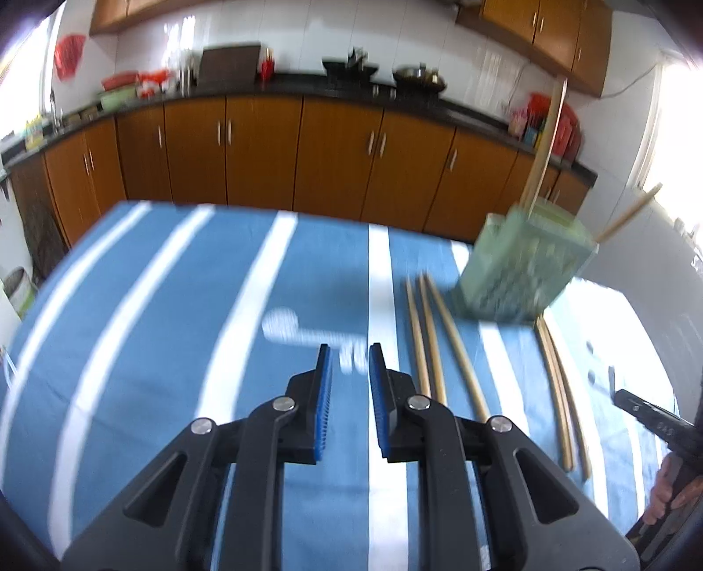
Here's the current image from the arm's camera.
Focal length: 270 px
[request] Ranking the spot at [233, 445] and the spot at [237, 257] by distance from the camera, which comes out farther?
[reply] spot at [237, 257]
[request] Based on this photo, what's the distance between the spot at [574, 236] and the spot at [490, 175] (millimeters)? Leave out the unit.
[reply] 1320
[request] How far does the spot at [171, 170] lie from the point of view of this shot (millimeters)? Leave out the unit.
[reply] 1134
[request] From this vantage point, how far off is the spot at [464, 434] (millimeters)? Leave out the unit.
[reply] 66
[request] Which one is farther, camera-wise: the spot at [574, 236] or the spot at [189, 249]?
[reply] spot at [189, 249]
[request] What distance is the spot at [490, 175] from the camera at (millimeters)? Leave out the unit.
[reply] 1251
